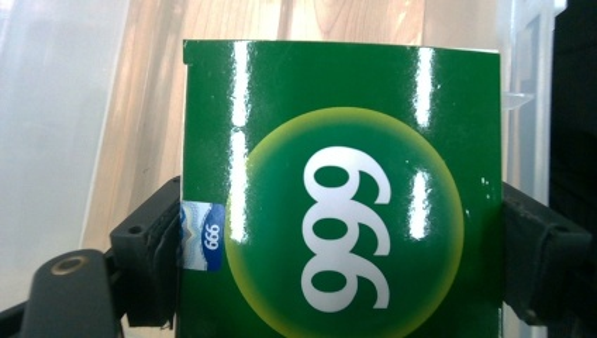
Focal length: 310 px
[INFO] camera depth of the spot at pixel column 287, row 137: 73 mm
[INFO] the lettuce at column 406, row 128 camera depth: not found
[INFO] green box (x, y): column 341, row 190
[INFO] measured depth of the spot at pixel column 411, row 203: 72 mm
